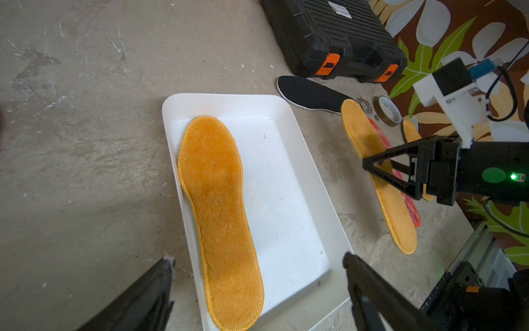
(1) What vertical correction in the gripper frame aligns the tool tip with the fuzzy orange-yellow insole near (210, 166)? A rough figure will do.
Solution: down by 2cm
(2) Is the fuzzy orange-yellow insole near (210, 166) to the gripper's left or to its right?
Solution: left
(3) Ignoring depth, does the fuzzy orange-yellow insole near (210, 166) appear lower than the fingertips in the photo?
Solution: no
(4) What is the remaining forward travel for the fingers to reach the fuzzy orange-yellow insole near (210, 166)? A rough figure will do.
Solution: 14cm
